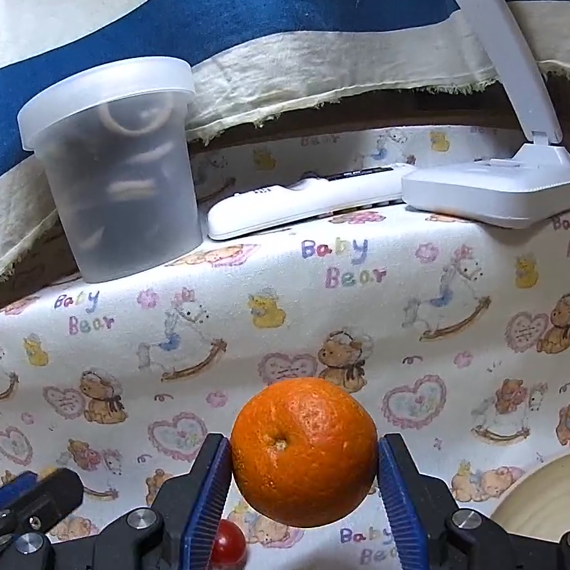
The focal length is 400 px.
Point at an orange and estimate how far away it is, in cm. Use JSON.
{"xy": [302, 439], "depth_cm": 10.9}
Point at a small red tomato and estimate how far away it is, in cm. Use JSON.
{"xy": [230, 543], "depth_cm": 18.2}
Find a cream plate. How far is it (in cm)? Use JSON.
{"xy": [567, 494], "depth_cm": 16.8}
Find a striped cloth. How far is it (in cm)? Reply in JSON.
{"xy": [348, 17], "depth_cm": 19.3}
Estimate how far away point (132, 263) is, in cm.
18.8
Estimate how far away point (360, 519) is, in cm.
20.3
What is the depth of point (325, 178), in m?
0.229
